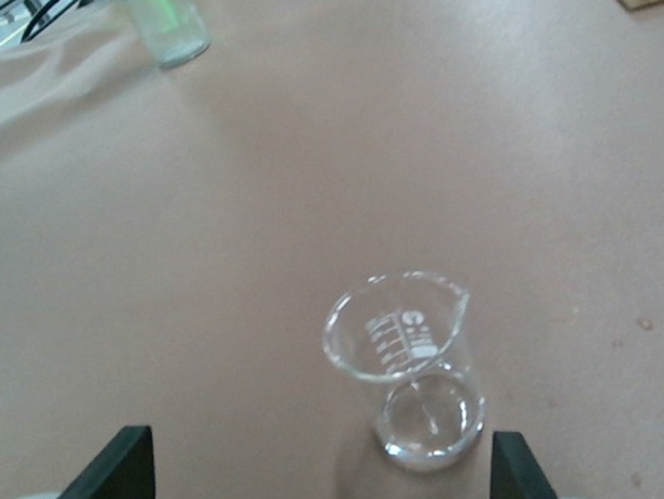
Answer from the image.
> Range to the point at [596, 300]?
Roughly 24.2 cm.
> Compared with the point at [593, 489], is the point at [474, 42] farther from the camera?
Yes.
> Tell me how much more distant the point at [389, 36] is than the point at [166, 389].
24.0 cm, approximately.
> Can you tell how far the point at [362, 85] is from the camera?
Estimated at 47.0 cm.
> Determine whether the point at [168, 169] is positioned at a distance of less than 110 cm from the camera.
Yes.
